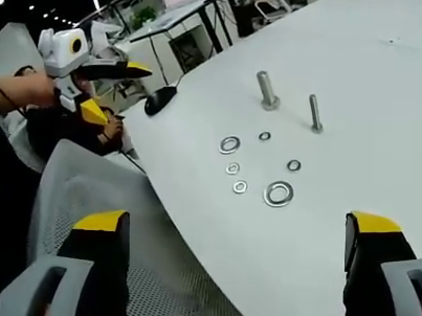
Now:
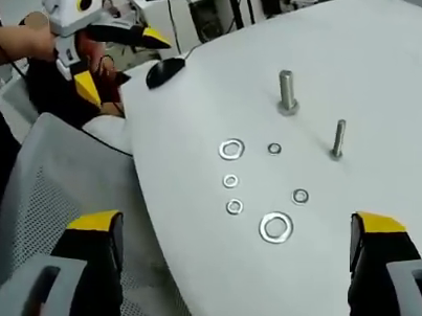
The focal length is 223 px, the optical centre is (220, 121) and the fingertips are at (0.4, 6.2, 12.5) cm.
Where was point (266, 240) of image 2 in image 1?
[270, 206]
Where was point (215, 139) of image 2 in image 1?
[213, 141]
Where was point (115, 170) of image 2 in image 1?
[132, 188]
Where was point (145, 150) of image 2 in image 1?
[155, 165]
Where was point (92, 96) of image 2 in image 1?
[100, 118]
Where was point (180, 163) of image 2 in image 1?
[188, 167]
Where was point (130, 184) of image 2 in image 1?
[149, 200]
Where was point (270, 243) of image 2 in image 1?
[275, 207]
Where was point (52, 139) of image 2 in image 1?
[69, 164]
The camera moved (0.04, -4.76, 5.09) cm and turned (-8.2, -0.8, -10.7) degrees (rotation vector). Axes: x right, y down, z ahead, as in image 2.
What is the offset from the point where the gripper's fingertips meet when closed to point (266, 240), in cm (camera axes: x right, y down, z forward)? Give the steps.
Match in image 1: (270, 206)
Lens distortion: too large to triangulate
Estimated depth: about 20.0 cm
Right of the camera: about 4.6 cm
Down from the camera: about 12.1 cm
Offset = (right, down, depth) - fingertips = (4.6, 12.1, 20.0) - (0.4, 6.2, 12.5) = (4.2, 5.9, 7.5) cm
Would the fingertips close on that exact spot? no
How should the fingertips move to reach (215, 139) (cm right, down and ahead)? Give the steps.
Match in image 1: (213, 141)
Lens distortion: small
Corrected for the turn = (213, 141) rotated by (8.2, 0.8, 10.7) degrees = (216, 108)
Parallax in y = 108 - 139 = -31 px
Pixels from centre = 108 - 121 = -13 px
Depth = (focal length * move down - pixels from centre * move ahead) / parallax = (223 * (-4.76) - (-13) * 5.09) / (-31) = (-1061.48 - (-66.17)) / (-31) = -995.31 / (-31) = 32.1 cm
Right of the camera = (x - centre x) * depth / focal length = (215 - 220) * 32.1 / 223 = -0.7 cm
Down from the camera = (y - centre y) * depth / focal length = (139 - 121) * 32.1 / 223 = 2.6 cm
Offset = (right, down, depth) - fingertips = (-0.7, 2.6, 32.1) - (0.4, 6.2, 12.5) = (-1.1, -3.6, 19.6) cm
Would the fingertips close on that exact spot? no
